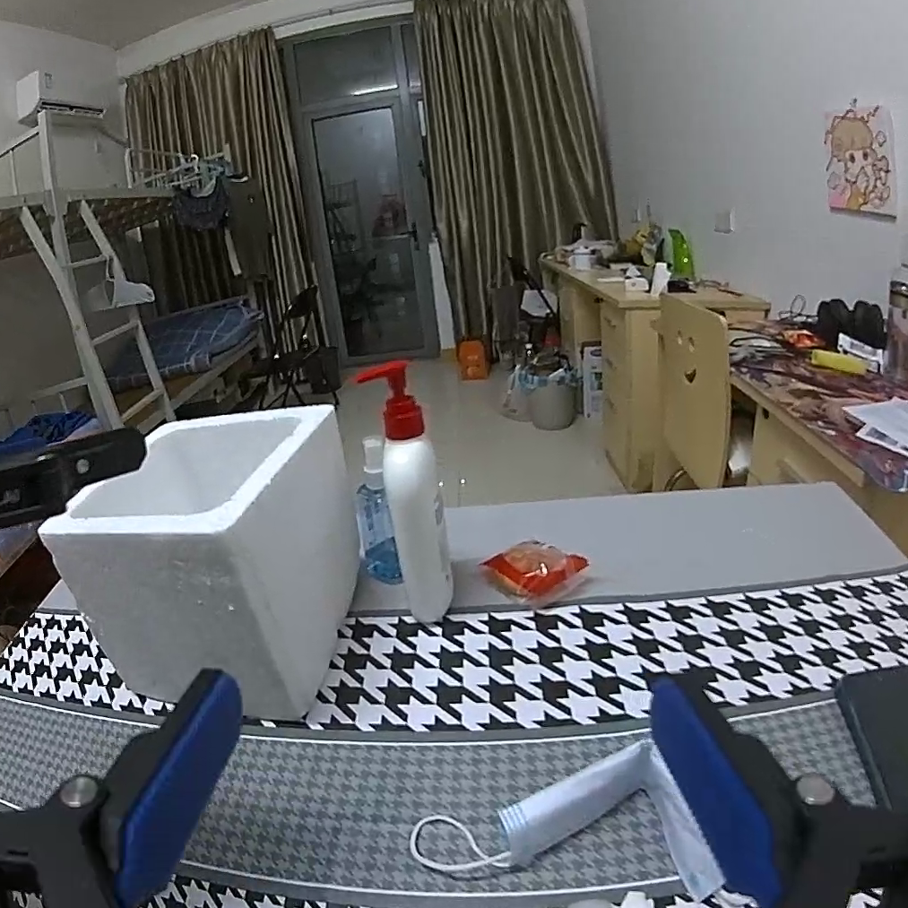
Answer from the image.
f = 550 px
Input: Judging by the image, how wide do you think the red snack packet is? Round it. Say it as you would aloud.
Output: eight centimetres
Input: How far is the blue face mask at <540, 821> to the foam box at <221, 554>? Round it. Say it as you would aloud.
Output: twenty-one centimetres
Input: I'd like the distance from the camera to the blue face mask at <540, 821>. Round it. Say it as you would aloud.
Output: twenty-four centimetres
